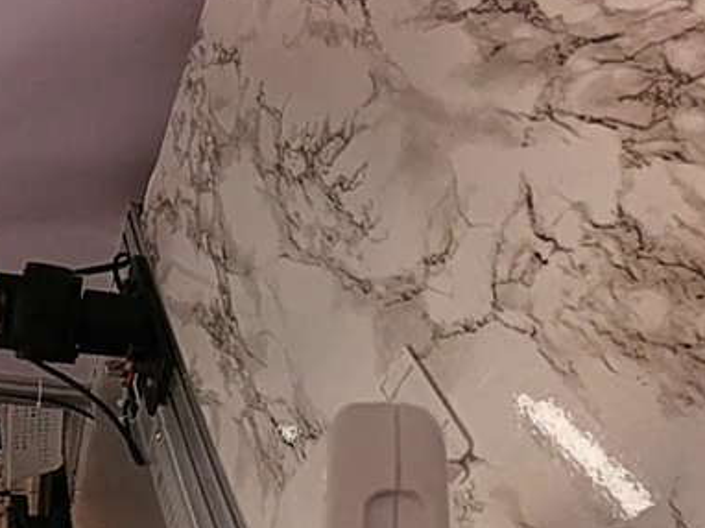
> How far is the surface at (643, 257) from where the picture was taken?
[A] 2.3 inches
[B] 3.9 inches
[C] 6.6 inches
[C] 6.6 inches
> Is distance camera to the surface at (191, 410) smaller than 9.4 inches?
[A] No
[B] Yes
[A] No
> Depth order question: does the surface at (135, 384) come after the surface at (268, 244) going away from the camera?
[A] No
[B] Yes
[B] Yes
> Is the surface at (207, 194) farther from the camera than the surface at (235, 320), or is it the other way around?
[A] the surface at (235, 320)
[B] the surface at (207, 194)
[B] the surface at (207, 194)
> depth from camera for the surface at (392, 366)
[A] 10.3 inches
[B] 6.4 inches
[A] 10.3 inches
